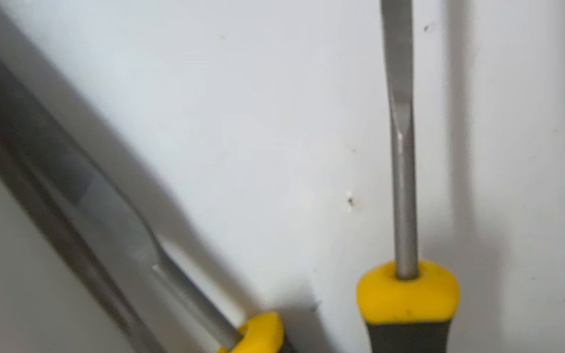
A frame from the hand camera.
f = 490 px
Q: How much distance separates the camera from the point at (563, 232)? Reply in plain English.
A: Close to 9.7 cm.
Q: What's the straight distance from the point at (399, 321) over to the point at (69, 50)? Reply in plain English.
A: Roughly 7.0 cm.
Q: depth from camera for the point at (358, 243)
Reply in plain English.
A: Approximately 10.1 cm.
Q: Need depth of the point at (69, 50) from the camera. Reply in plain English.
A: The camera is 9.7 cm from the point at (69, 50).
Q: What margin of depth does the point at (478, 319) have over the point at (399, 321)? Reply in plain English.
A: Looks like 3.0 cm.
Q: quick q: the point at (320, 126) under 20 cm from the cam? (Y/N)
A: Y
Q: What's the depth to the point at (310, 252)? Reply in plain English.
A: Maybe 10.2 cm.
